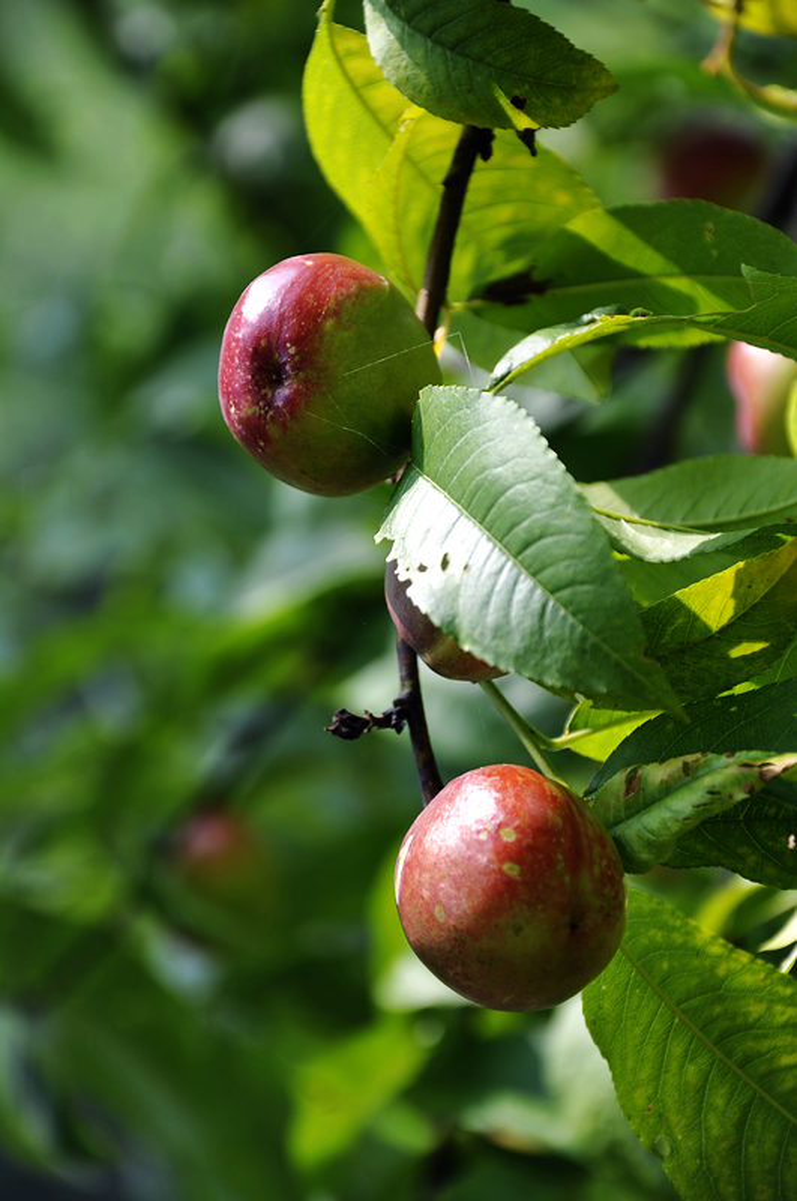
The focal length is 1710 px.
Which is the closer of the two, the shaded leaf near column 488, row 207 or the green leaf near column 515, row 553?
The green leaf
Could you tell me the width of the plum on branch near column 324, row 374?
Around 4.3 centimetres
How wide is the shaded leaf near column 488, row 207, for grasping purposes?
Around 3.7 centimetres
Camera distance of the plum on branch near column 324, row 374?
Around 33.3 centimetres
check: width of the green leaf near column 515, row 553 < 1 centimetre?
Nope
